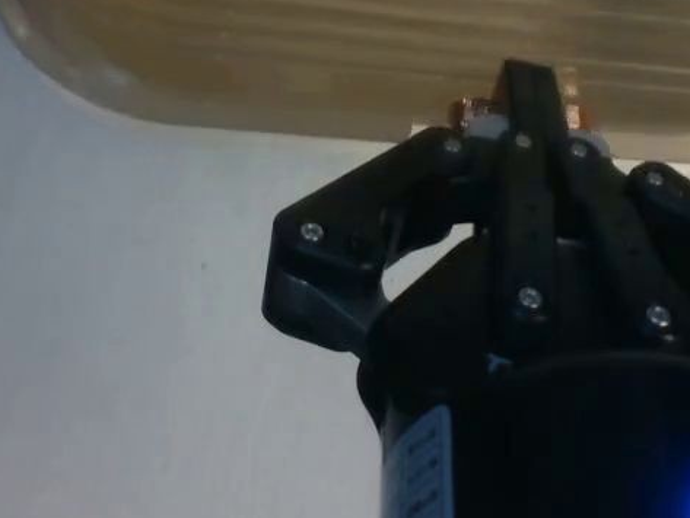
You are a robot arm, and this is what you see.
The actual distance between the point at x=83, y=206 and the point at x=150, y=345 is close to 10 centimetres.
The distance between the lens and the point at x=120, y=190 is 52 centimetres.
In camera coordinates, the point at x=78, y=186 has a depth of 52 centimetres.
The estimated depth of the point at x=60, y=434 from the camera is 58 centimetres.
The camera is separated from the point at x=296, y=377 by 58 centimetres.
